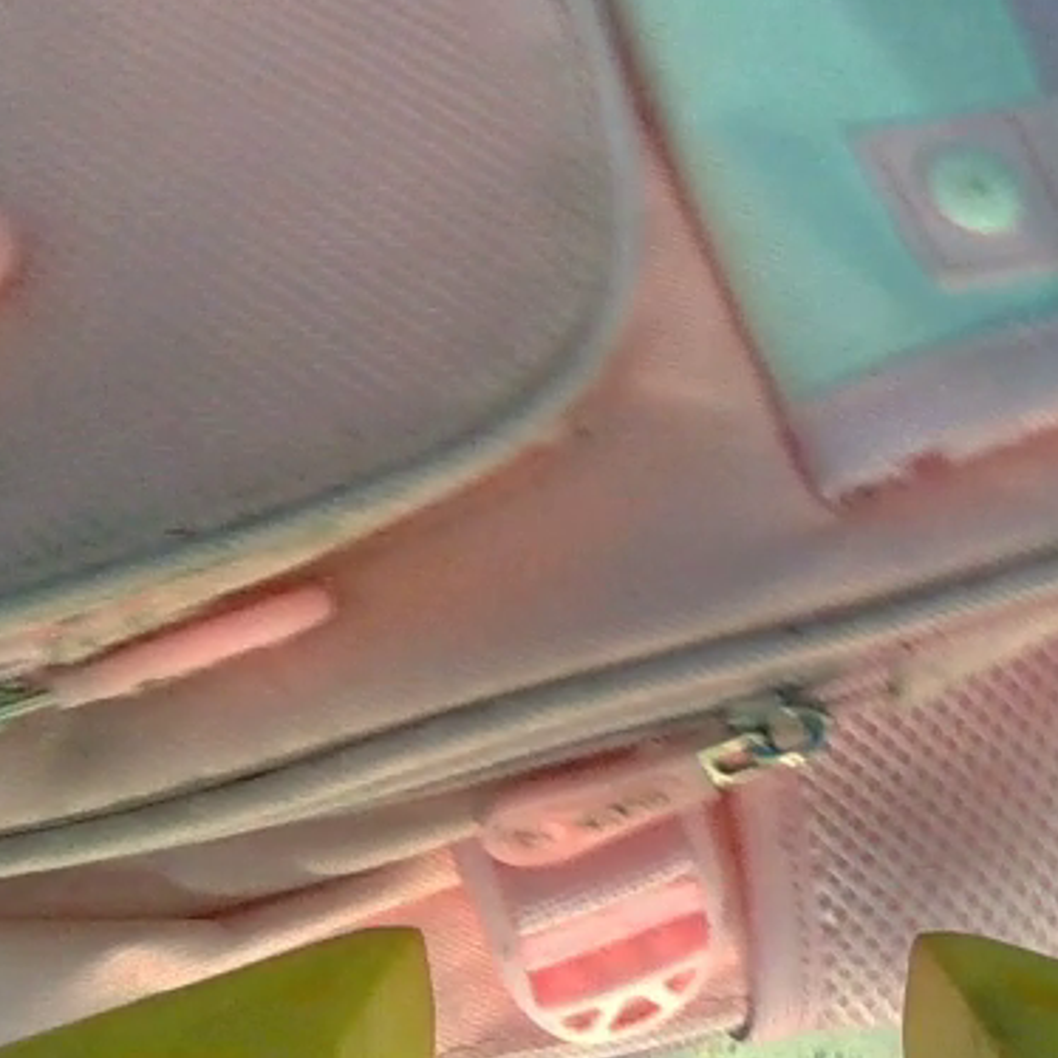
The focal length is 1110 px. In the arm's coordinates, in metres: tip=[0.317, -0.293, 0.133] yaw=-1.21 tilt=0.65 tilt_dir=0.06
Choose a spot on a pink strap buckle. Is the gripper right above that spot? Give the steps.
Pink strap buckle: at (609, 926)
Spot straight below the gripper: (585, 908)
Gap right in the picture ≈ 0.003 m
Gap up in the picture ≈ -0.002 m
Picture right, in the arm's axes = (cos(yaw), sin(yaw)) = (cos(-1.21), sin(-1.21)) = (0.353, -0.936)
Picture up, in the arm's axes = (-sin(yaw), cos(yaw)) = (0.936, 0.353)
Move = gap right × picture right + gap up × picture up = 0.003 × (0.353, -0.936) + (-0.002) × (0.936, 0.353) = (-0.001, -0.004) m
New position = tip + move = (0.317, -0.293) + (-0.001, -0.004) = (0.316, -0.297) m
Length of the move = √((-0.001)² + (-0.004)²) = 0.004 m
Lined up (within 0.02 m)? 0.004 < 0.02, so yes
